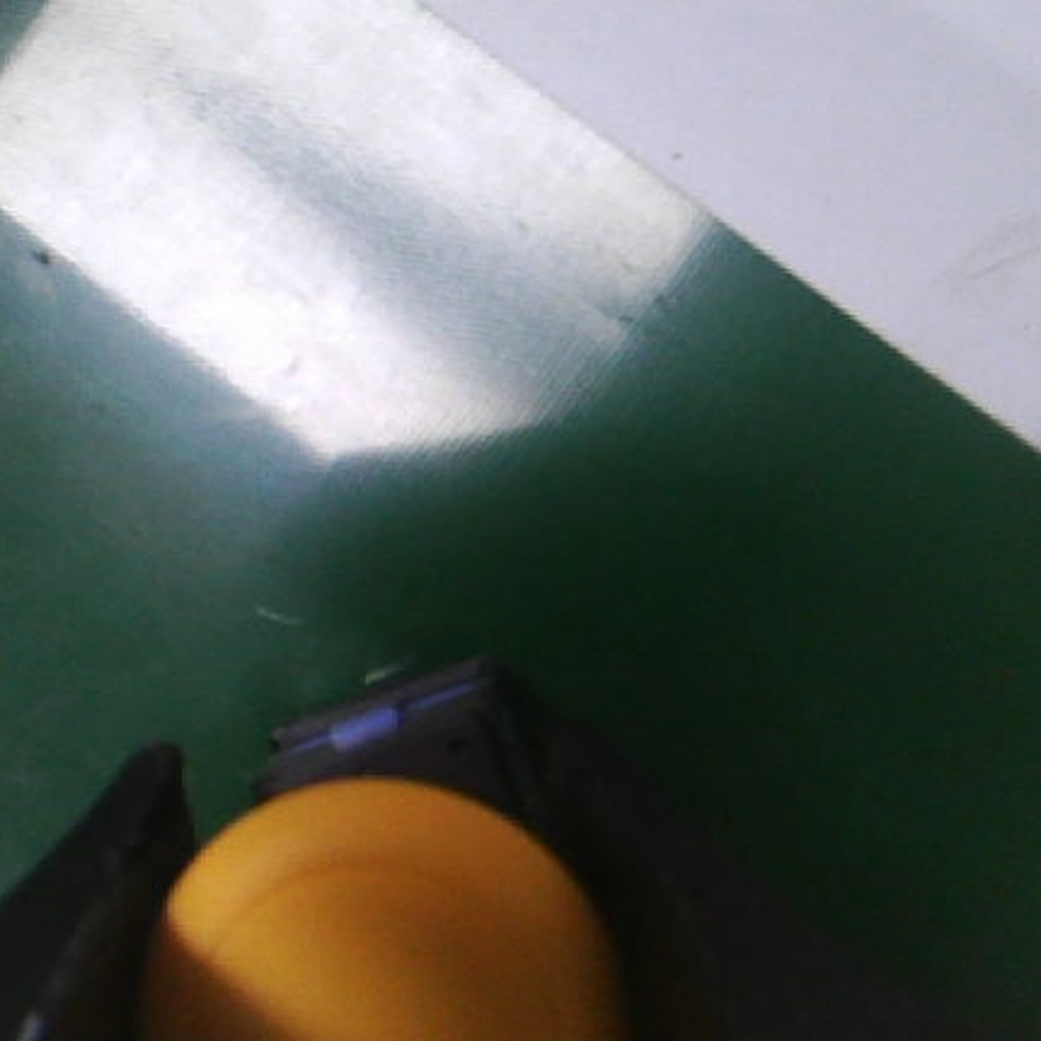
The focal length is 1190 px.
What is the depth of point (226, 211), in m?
0.17
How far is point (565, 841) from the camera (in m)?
0.11
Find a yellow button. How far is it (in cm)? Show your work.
Location: (374, 947)
Endpoints: (153, 947), (608, 947)
Apparent span = 608 − 153 = 455 px
Real span ≈ 3.5 cm
Depth = focal length × real span / apparent span = 1190 × 3.5 / 455 = 9.2 cm
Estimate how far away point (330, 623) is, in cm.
16.4
